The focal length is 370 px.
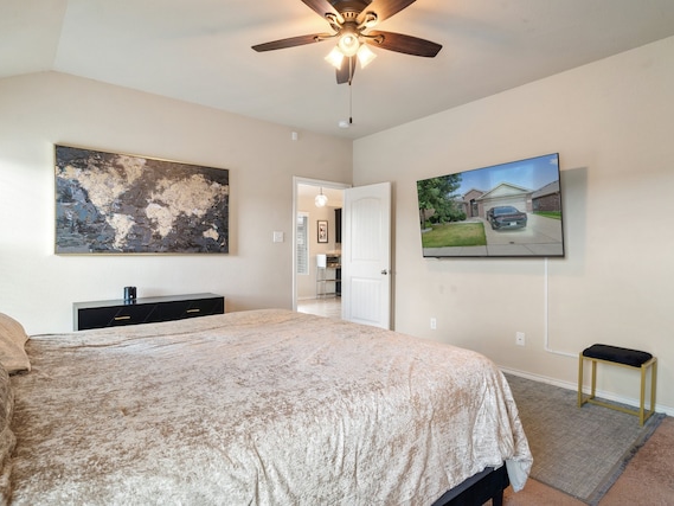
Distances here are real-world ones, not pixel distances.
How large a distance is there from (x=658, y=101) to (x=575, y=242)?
1.14 m

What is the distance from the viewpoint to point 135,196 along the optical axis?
11.4 feet

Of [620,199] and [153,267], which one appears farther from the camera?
[153,267]

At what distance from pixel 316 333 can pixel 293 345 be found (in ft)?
0.86

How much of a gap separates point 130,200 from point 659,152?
14.1 ft

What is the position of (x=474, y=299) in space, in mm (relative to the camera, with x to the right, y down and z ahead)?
(1414, 474, 3738)

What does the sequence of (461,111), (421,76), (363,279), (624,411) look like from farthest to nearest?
(363,279), (461,111), (421,76), (624,411)

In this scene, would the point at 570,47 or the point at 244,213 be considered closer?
the point at 570,47

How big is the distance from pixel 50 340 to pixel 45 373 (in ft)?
1.93

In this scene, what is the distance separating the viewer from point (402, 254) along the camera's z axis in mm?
4515

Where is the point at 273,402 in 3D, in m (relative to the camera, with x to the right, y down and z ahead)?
(-0.19, 0.45, 1.13)

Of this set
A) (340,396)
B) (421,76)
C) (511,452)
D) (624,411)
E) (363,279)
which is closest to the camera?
(340,396)

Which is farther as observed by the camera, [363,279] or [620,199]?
[363,279]

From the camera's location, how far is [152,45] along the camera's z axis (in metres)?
2.73

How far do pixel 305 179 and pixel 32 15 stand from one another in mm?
2803

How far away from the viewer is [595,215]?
2885mm

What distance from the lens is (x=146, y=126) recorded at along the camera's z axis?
3570mm

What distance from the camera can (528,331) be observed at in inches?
131

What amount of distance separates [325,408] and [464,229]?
2.94 m

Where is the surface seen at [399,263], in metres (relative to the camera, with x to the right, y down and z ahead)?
(0.78, 0.13, 4.55)

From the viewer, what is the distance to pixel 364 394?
1.21m

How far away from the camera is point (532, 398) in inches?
113

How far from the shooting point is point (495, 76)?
314 centimetres
